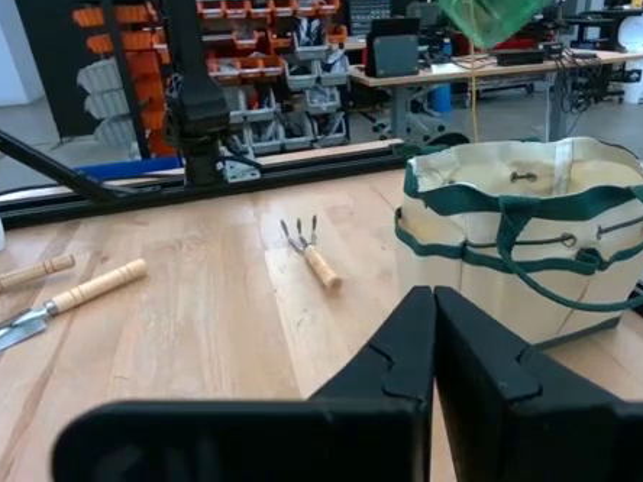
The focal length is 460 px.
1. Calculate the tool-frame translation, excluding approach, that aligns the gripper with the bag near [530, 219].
right 8.3 centimeters; down 4.6 centimeters
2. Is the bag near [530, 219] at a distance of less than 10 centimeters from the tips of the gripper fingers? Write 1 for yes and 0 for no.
0
